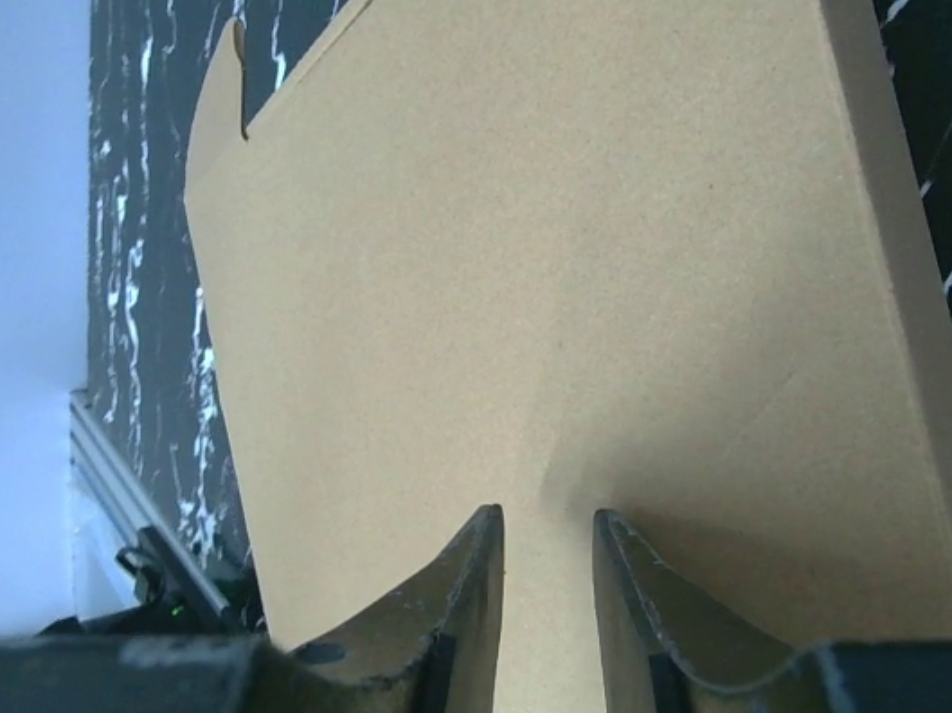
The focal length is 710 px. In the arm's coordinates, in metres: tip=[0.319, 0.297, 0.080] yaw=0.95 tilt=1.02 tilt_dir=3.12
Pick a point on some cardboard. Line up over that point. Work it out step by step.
Cardboard: pixel (555, 258)
Going straight down, the gripper lands at: (593, 513)
Offset right in the picture ≈ -0.008 m
Offset up in the picture ≈ 0.057 m
Picture right, in the arm's axes = (cos(yaw), sin(yaw)) = (cos(0.95), sin(0.95)) = (0.582, 0.813)
Picture up, in the arm's axes = (-sin(yaw), cos(yaw)) = (-0.813, 0.582)
Move = offset right · picture right + offset up · picture up = -0.008 · (0.582, 0.813) + 0.057 · (-0.813, 0.582) = (-0.051, 0.027) m
Goal = tip + move = (0.319, 0.297) + (-0.051, 0.027) = (0.268, 0.324) m
Distance to move = √((-0.051)² + 0.027²) = 0.058 m
Lined up before moving (within 0.02 m)? 0.058 ≥ 0.02, so no
